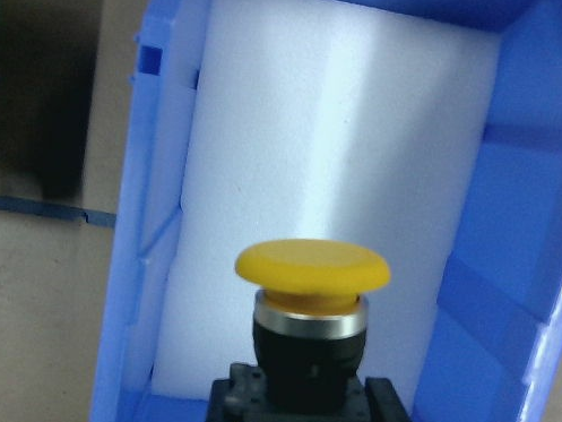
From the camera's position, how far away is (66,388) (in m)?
0.373

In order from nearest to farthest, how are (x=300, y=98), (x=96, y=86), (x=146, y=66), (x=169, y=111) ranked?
(x=146, y=66)
(x=169, y=111)
(x=300, y=98)
(x=96, y=86)

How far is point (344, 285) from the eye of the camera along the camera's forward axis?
136 millimetres

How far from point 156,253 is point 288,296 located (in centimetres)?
12.7

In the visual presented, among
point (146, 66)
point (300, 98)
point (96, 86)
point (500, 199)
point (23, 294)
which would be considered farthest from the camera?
point (23, 294)

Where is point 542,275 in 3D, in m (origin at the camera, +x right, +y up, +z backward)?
(0.121, -0.030, -0.248)

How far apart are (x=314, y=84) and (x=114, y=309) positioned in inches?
6.87

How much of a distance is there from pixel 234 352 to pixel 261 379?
0.656 ft

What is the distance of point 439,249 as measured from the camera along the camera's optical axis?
0.335 meters

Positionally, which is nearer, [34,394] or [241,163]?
[241,163]

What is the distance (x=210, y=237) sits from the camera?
0.325m

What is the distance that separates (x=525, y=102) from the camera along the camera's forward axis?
0.935ft

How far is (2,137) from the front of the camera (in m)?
0.337

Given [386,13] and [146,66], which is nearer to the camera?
[146,66]

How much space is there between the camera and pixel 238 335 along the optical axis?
0.338 meters

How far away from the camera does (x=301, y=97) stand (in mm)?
314

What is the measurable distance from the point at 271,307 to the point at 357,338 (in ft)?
0.081

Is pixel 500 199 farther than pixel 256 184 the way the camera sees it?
No

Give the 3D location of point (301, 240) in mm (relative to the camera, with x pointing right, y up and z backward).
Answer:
(6, -9, -160)

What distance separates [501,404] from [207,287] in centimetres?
17.7

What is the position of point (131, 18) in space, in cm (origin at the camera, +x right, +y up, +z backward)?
(-9.4, 12.0, -32.9)

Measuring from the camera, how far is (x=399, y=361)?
13.66 inches

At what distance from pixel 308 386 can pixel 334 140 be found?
0.205 m
